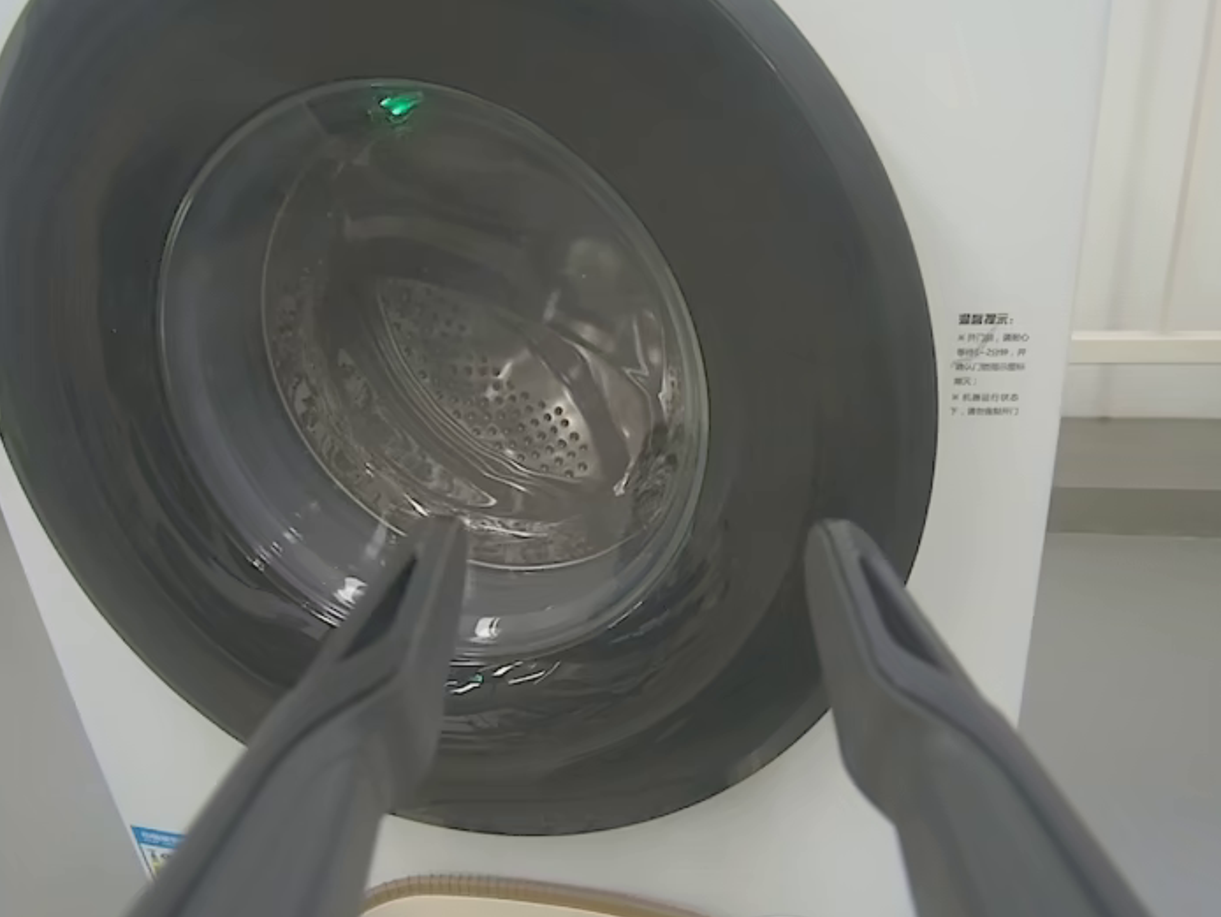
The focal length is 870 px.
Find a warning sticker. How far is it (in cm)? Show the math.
Location: (989, 345)
Opposite edges: (983, 419), (990, 312)
Apparent span = √((990 - 983)² + (419 - 312)²) = 107 px
Actual span ≈ 4.5 cm
Distance from the camera = focal length · actual span / apparent span = 870 · 4.5 / 107 = 36.6 cm
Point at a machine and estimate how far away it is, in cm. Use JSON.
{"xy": [481, 117], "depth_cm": 36.7}
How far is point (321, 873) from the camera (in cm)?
6.4
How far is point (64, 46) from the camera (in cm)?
36.4
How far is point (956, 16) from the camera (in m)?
0.31
